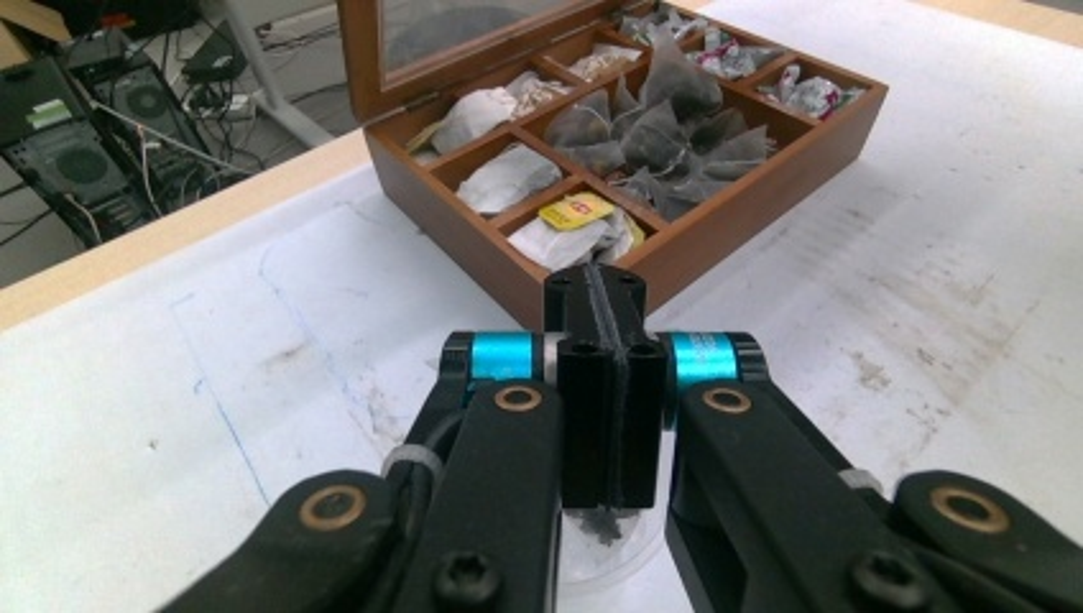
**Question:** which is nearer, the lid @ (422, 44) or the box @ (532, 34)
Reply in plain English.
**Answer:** Of the two, the lid @ (422, 44) and the box @ (532, 34), the one nearest the camera is the lid.

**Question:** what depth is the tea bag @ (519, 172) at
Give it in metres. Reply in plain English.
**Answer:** The estimated depth of the tea bag @ (519, 172) from the camera is 0.296 metres.

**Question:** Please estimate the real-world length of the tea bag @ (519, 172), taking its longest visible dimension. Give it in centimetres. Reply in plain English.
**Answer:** Lengthwise, the tea bag @ (519, 172) comes in at around 5.1 centimetres.

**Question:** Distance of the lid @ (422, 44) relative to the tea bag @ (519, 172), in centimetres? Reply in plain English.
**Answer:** Taking depth into account, the tea bag @ (519, 172) and the lid @ (422, 44) are 10.0 centimetres apart.

